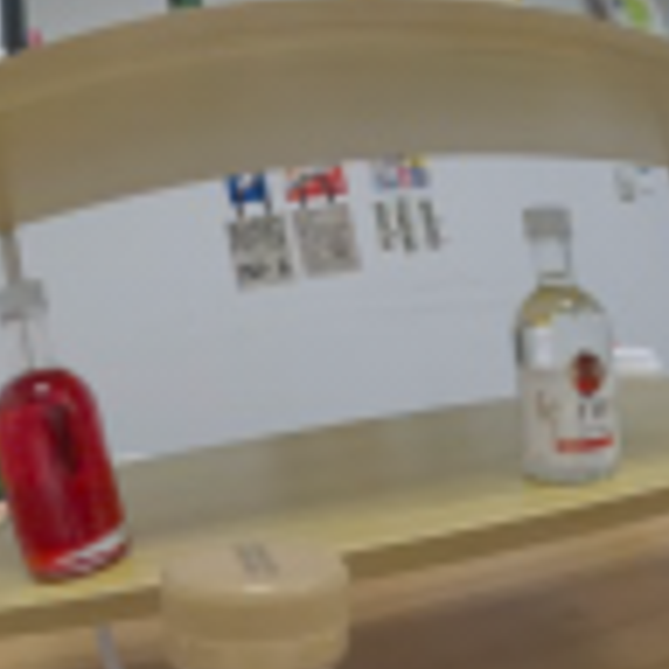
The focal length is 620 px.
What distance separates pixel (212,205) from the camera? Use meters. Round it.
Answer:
Its depth is about 1.98 meters.
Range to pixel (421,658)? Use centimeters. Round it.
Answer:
36 centimeters or so.
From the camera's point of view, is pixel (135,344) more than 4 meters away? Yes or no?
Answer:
no
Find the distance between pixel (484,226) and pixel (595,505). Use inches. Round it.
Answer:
About 81 inches.
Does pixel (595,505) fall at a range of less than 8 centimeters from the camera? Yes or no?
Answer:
no
